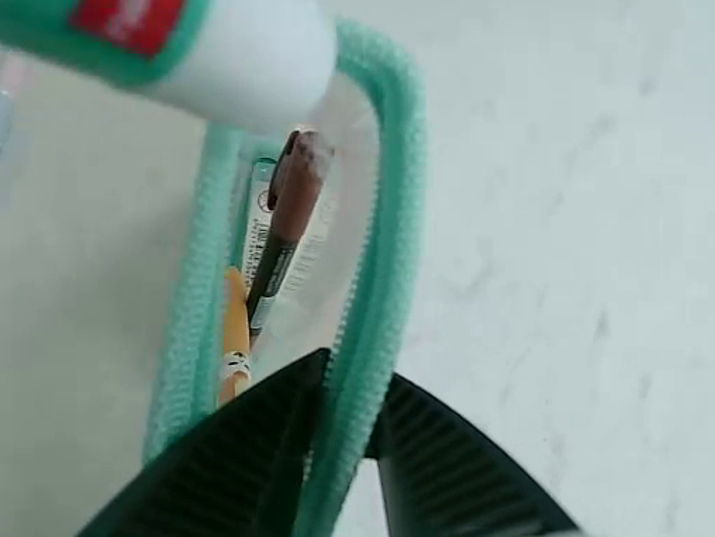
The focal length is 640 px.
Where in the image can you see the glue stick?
(133,4)

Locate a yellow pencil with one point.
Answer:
[231,334]

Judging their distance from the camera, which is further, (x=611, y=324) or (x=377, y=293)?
(x=611, y=324)

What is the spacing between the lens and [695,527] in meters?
0.305

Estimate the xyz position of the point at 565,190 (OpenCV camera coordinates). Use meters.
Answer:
(0.103, -0.038, 0.316)

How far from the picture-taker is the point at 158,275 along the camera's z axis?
0.308 m

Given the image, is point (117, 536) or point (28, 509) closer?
point (117, 536)

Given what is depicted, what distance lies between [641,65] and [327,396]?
10.94 inches

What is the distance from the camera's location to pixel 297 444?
0.111m

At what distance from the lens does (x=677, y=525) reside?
1.002ft

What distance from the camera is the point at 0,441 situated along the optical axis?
0.991 ft

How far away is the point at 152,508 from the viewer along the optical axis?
0.089 metres

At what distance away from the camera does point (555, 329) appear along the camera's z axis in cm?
31.1

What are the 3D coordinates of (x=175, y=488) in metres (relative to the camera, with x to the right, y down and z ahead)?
(-0.026, 0.032, 0.093)

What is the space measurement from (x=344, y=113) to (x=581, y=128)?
0.392 feet

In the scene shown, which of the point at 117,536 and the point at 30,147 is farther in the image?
the point at 30,147

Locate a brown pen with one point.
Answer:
(287, 209)

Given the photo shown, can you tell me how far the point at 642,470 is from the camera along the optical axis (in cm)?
30.7

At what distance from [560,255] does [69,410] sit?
248mm

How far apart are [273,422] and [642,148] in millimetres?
274
